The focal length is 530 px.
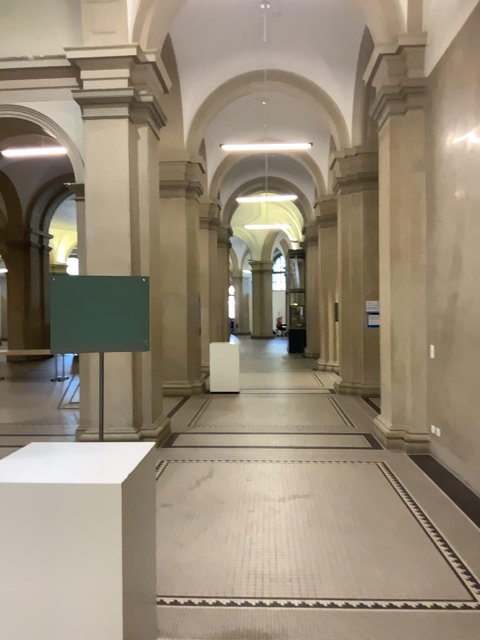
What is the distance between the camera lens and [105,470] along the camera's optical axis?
208cm

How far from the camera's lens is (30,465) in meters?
2.12

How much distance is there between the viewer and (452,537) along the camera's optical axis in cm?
371

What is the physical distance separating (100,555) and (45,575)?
220 millimetres

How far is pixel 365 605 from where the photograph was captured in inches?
113

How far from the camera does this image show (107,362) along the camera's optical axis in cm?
282

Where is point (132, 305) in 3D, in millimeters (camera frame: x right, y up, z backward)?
(-568, 43, -2842)

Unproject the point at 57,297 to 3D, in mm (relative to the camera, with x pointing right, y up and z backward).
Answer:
(-938, 80, -2752)

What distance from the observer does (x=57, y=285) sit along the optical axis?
275cm

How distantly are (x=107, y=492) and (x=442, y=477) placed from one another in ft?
12.7

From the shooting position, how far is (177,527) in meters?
3.92

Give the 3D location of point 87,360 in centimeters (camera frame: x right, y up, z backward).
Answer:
(-79, -24, -277)

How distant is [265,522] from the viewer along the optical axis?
13.2 ft

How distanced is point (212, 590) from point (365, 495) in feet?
6.34

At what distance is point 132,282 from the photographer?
2871mm

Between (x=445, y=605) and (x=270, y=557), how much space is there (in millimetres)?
1084
